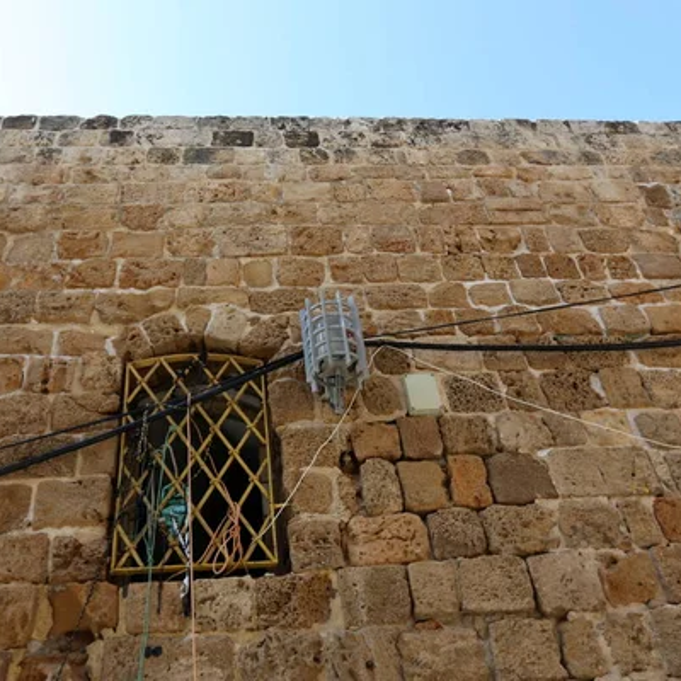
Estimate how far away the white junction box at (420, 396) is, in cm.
317.2
